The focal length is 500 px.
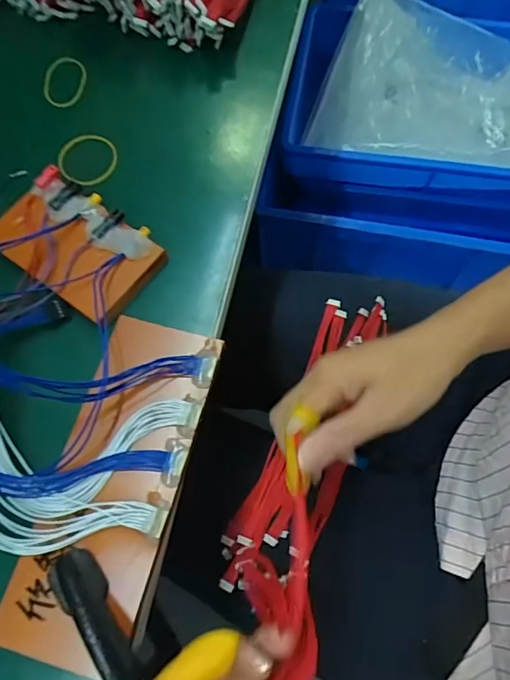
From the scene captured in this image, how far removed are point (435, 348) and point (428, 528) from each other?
0.175 meters

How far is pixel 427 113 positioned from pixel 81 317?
2.059 ft

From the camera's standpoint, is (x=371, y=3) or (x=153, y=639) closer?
(x=153, y=639)

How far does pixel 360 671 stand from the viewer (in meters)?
0.389

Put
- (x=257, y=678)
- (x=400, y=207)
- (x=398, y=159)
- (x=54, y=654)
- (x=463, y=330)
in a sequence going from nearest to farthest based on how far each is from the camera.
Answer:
(x=257, y=678) → (x=54, y=654) → (x=463, y=330) → (x=398, y=159) → (x=400, y=207)

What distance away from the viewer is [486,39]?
2.460 ft

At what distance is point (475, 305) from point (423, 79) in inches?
19.95

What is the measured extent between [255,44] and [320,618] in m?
0.498

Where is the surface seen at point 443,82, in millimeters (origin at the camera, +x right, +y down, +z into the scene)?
(273, -372, 725)

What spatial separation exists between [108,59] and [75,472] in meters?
0.362

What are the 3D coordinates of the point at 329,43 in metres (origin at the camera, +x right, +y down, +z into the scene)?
(0.117, -0.467, 0.787)

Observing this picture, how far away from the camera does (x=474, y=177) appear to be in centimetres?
68.6

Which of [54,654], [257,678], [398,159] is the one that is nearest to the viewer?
[257,678]

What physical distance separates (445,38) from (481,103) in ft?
0.353

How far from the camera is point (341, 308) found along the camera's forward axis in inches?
18.07

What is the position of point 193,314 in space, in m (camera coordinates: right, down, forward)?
(-0.042, -0.018, 0.343)

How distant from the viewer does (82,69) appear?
43.7 cm

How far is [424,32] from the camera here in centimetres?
73.1

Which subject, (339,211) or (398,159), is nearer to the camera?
(398,159)

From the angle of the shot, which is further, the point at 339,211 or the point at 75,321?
the point at 339,211

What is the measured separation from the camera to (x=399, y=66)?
71.9cm

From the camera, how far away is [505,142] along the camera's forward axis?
767 mm

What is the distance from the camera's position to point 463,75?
2.427 feet
